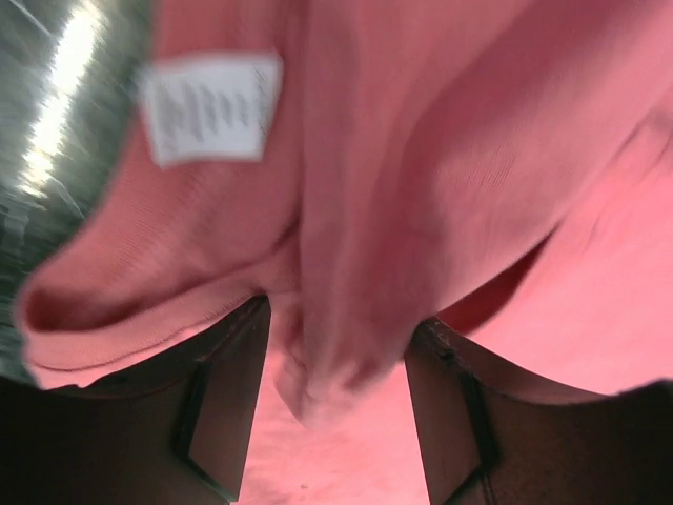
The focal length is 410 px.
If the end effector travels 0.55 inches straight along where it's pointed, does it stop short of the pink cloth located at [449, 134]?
Yes.
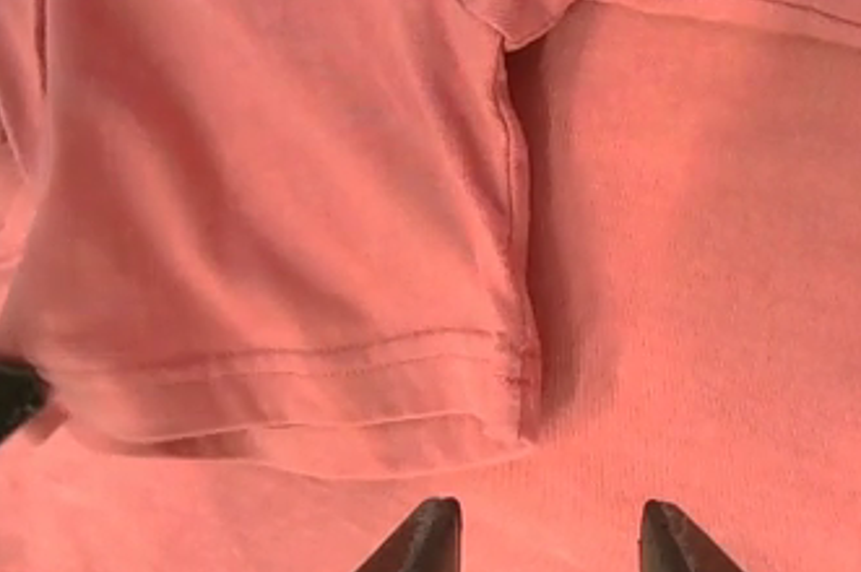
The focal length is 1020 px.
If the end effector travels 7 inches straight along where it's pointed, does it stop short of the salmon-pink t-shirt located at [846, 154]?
No.
